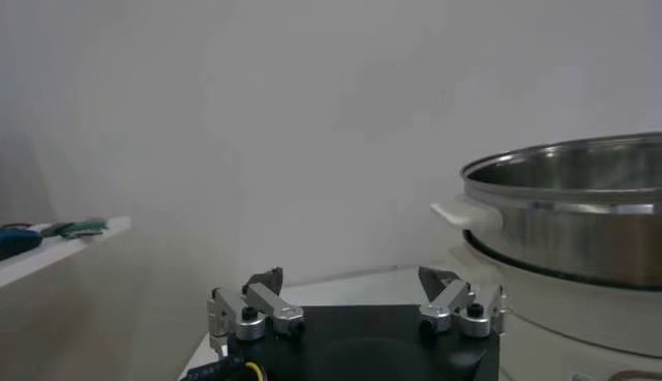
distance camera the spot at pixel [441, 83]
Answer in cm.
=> Close to 61.3 cm.
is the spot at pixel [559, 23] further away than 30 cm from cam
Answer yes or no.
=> Yes
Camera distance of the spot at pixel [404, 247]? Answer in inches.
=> The spot at pixel [404, 247] sits about 26.7 in away.
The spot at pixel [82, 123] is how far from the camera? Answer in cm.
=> About 61.6 cm from the camera.
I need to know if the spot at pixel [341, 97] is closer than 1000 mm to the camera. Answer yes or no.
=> Yes
